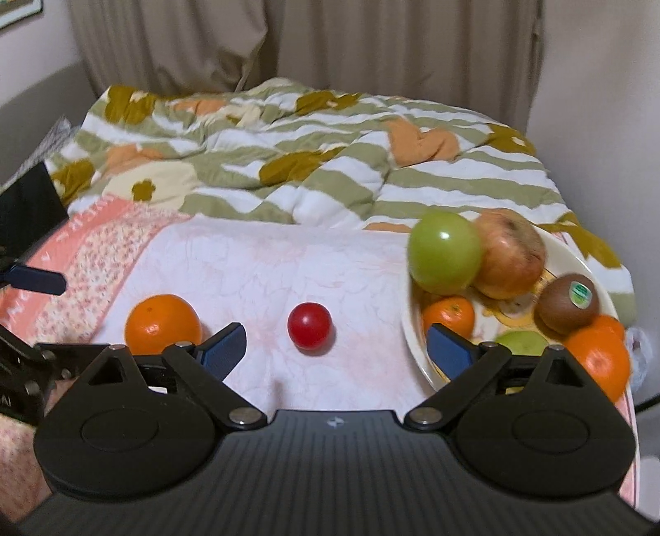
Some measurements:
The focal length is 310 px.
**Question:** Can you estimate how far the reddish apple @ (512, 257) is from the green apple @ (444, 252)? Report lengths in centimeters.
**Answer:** Approx. 5.4 centimeters

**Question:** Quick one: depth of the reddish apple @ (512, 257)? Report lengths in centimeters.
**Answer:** Approx. 18.9 centimeters

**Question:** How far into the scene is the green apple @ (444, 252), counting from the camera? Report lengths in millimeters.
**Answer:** Approx. 185 millimeters

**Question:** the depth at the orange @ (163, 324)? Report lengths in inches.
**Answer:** Approx. 6.9 inches

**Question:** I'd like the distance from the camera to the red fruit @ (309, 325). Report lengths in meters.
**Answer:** Approx. 0.202 meters

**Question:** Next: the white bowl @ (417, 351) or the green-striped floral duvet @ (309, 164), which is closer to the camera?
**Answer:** The white bowl

